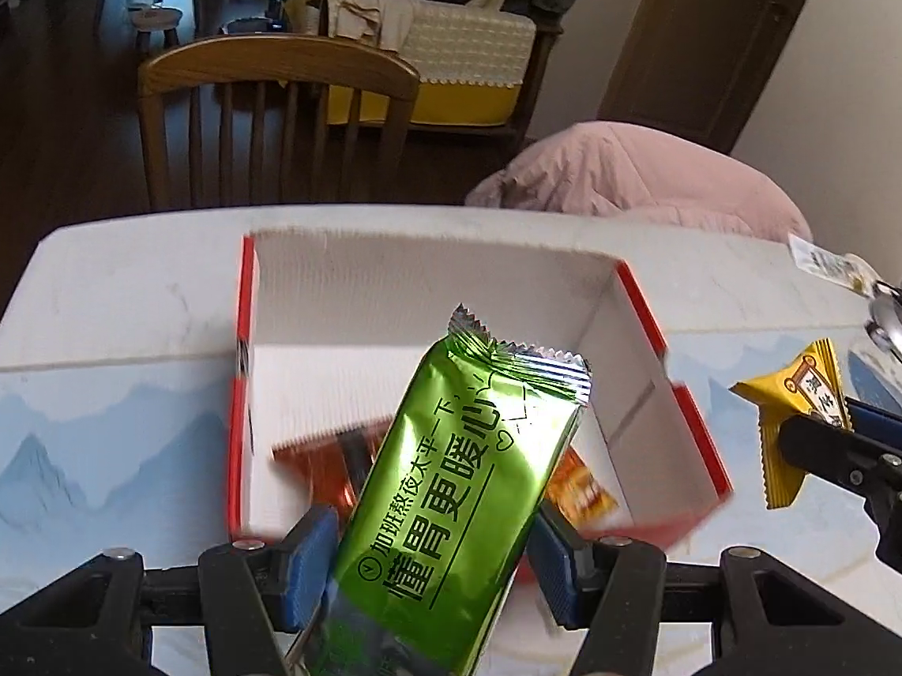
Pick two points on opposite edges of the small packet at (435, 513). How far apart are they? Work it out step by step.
Real size ≈ 4.2 cm
Opposite edges: (365, 483), (521, 551)
Size in the image = sqrt((521 - 365)^2 + (551 - 483)^2) = 170 px
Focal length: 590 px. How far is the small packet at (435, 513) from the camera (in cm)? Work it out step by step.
Distance = focal length * real size / size in the image = 590 * 4.2 / 170 = 14.6 cm
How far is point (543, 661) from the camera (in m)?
0.339
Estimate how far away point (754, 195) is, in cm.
82.0
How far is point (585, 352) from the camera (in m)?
0.499
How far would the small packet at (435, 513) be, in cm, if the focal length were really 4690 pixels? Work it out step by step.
Distance = focal length * real size / size in the image = 4690 * 4.2 / 170 = 115.9 cm
